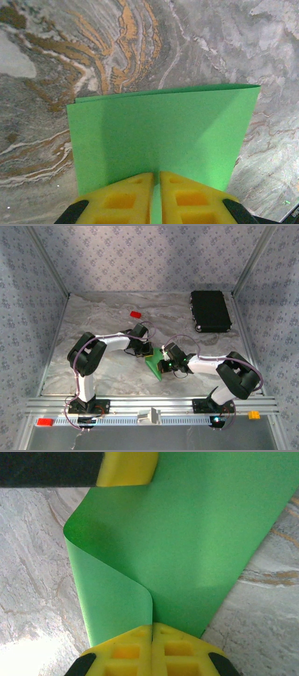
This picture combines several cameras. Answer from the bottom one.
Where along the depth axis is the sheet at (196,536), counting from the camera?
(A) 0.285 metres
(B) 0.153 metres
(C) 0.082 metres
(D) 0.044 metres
(C) 0.082 metres

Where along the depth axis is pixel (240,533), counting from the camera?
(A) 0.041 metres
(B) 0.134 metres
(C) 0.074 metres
(C) 0.074 metres

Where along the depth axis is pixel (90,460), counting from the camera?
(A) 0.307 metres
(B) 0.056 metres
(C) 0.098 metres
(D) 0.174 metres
(B) 0.056 metres

